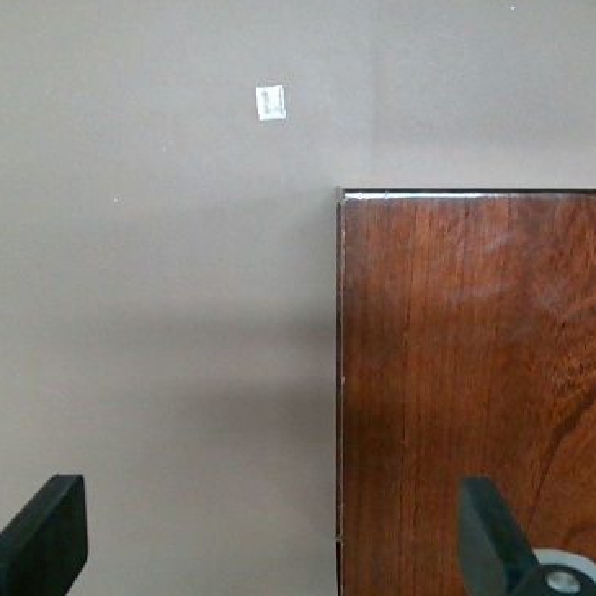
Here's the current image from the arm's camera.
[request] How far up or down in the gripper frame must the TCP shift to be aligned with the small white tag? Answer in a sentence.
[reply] In the wrist view, the vertical jog that puts the tool tip in line with the small white tag is 164 millimetres up.
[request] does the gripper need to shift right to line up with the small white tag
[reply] Nope
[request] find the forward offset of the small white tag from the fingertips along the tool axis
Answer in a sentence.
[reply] The along-axis distance from the fingertips to the small white tag works out to 416 millimetres.
